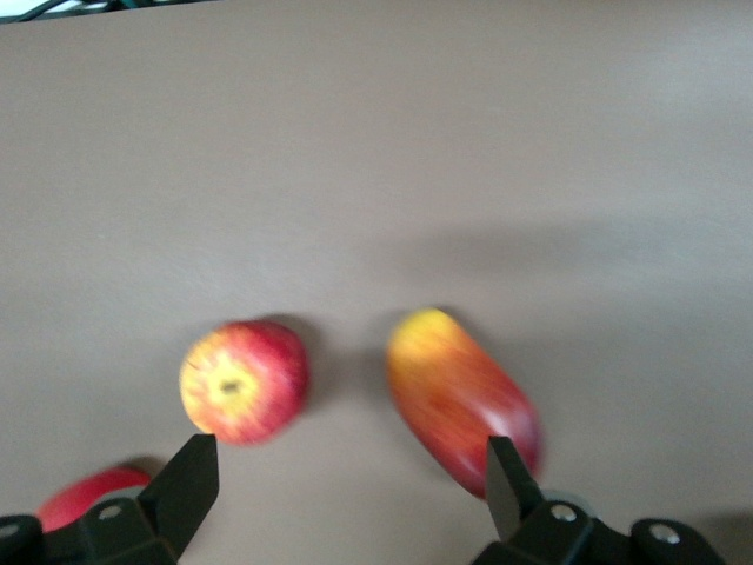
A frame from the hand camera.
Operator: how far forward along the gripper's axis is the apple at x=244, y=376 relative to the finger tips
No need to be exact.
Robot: Around 8 centimetres
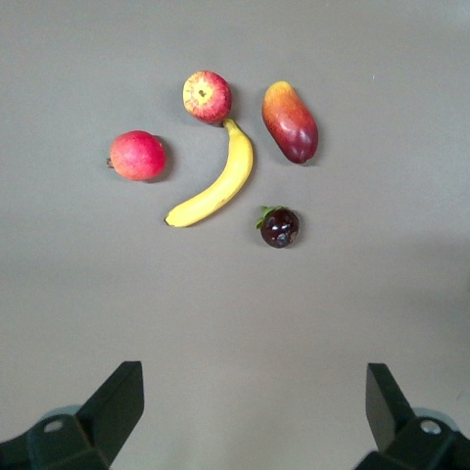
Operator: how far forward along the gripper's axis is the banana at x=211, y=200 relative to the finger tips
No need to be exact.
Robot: Around 42 centimetres
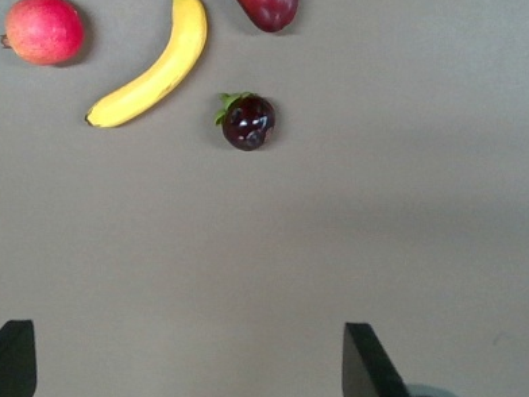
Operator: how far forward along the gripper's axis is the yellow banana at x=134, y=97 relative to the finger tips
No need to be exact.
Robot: Around 42 centimetres
